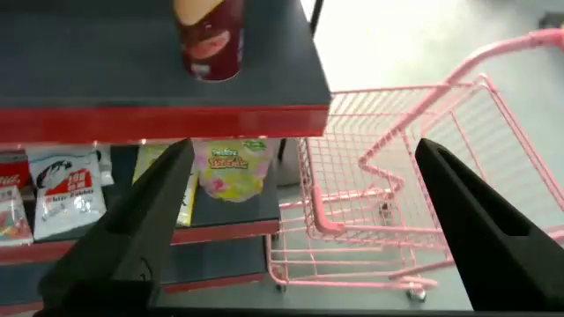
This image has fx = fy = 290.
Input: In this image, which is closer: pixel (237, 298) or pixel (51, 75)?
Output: pixel (51, 75)
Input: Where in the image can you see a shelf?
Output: (105, 53)
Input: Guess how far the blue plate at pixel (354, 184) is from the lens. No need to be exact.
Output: No blue plate in view, so I can't say.
